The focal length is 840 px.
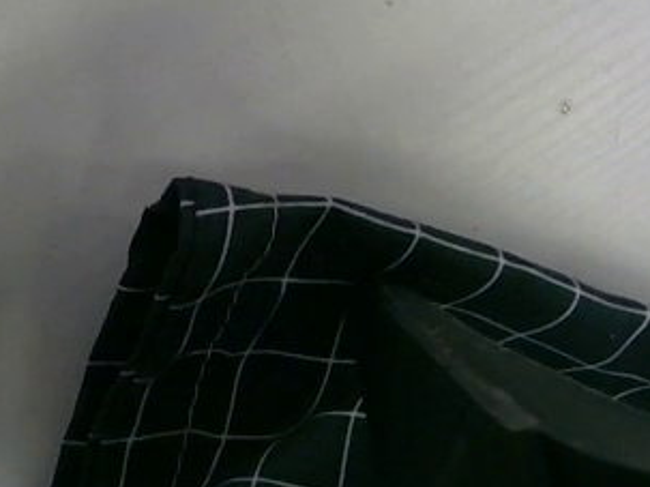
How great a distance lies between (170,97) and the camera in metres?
0.143

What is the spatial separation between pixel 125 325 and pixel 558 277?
0.078 m

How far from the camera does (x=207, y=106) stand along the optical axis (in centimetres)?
14.5

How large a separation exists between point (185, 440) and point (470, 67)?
8.7cm

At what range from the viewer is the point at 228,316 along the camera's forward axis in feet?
0.479

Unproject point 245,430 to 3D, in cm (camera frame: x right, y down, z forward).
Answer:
(-1.5, 3.4, 15.6)

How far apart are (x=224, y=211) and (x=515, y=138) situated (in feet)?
0.215

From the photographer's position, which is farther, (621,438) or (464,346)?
(464,346)

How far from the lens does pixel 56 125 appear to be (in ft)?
0.450

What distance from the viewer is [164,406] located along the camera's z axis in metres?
0.149

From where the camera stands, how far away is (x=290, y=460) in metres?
0.159

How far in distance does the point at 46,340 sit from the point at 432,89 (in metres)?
0.085

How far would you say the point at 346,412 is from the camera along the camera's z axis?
16.1cm

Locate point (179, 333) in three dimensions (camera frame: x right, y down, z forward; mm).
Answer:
(-25, 16, 144)

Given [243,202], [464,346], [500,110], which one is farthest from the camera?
[500,110]

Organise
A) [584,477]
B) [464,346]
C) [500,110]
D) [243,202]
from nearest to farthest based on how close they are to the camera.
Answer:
1. [584,477]
2. [464,346]
3. [243,202]
4. [500,110]

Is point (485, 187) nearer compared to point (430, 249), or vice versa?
point (430, 249)

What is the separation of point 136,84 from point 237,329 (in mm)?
46

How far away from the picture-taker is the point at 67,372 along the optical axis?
0.479 feet

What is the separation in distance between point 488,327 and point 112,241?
0.070 metres

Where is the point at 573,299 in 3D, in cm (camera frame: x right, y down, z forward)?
(4.4, 1.0, 16.1)

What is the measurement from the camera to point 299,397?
158mm
